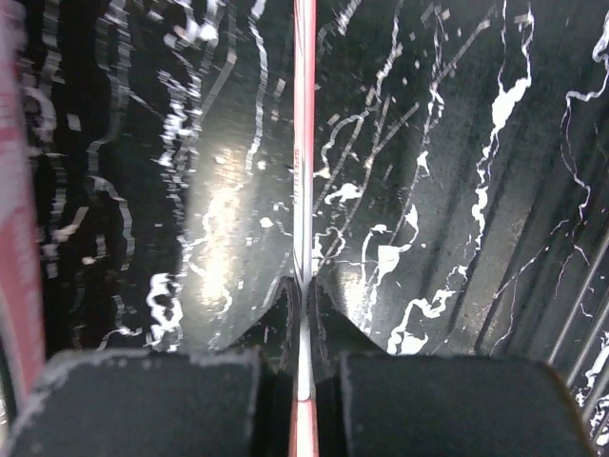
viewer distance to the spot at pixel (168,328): 11 in
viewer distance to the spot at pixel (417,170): 9 in
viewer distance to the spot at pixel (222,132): 9 in
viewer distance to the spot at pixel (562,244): 9 in
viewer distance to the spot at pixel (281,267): 10 in
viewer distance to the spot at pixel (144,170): 10 in
